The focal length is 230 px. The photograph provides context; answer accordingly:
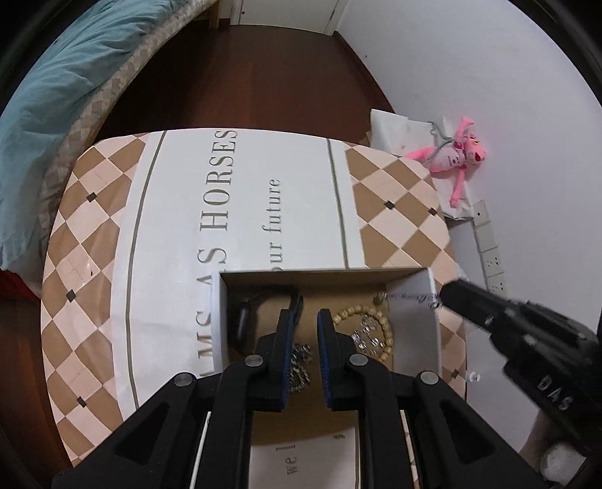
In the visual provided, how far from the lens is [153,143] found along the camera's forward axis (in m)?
0.226

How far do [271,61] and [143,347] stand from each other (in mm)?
1534

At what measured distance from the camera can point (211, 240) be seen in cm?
21.5

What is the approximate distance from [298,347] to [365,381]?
0.475 feet

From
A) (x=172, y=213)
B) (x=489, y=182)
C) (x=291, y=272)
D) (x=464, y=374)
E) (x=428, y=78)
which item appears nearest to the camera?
(x=291, y=272)

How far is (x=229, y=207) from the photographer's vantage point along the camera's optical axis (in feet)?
0.753

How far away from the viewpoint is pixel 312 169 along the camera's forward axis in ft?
0.888

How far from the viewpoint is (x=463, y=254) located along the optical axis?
72.5 cm

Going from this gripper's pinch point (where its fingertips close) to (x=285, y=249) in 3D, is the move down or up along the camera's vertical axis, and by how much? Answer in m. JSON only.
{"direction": "up", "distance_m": 0.041}

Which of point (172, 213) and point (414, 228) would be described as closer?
point (172, 213)

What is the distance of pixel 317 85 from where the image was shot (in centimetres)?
103.0

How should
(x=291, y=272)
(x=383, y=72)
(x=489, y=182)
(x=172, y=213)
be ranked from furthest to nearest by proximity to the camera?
(x=383, y=72)
(x=489, y=182)
(x=172, y=213)
(x=291, y=272)

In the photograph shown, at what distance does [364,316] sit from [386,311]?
0.094 feet

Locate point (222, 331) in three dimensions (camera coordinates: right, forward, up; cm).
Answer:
(-5.2, 13.9, -5.0)

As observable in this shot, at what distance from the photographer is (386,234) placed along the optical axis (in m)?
0.271

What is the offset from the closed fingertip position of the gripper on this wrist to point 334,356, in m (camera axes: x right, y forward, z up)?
(0.013, -0.047, -0.005)

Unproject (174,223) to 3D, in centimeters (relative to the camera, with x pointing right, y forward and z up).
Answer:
(-13.1, 20.8, 3.3)

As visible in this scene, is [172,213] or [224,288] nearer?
[224,288]

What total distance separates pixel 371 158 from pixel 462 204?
0.608 meters

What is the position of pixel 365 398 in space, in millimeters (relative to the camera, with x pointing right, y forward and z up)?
(20, 60, -44)

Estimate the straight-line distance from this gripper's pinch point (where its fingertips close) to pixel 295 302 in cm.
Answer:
7.6

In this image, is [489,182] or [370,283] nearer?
[370,283]

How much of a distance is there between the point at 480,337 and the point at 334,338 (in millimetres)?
871

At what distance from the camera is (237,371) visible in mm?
73

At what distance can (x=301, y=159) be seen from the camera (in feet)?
0.888

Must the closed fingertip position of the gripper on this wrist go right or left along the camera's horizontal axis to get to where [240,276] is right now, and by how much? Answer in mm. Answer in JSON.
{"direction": "left", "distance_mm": 42}

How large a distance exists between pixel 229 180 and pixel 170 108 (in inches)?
36.77
